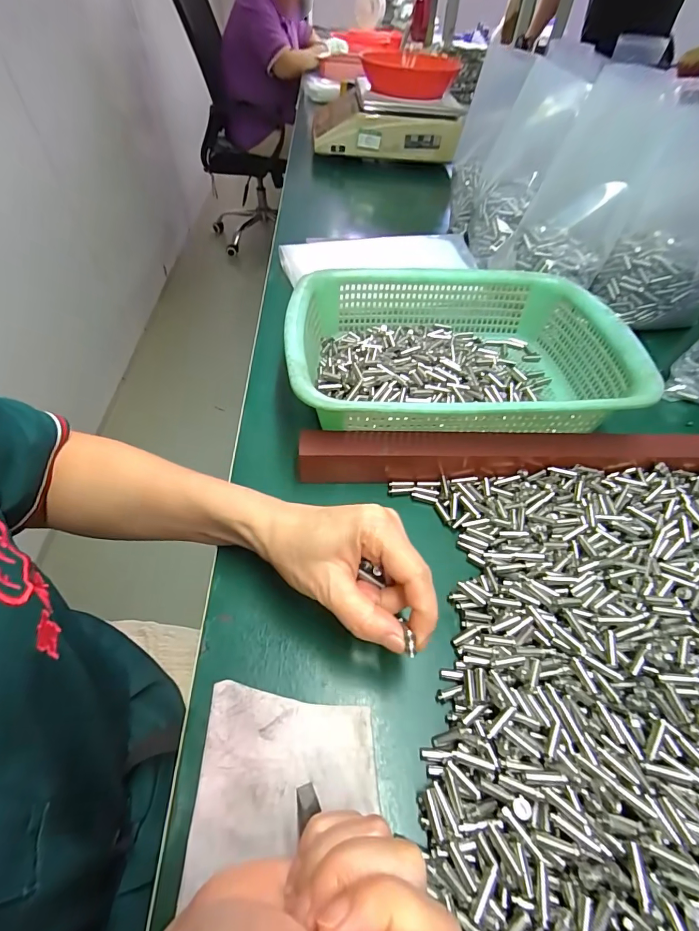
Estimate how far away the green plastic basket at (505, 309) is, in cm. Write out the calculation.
Edge pixels: (284, 354), (649, 354)
True size ≈ 35.2 cm
Size in the image = 649 - 284 = 365 px
Focal length ≈ 400 px
Depth = focal length · true size / size in the image = 400 · 35.2 / 365 = 38.6 cm
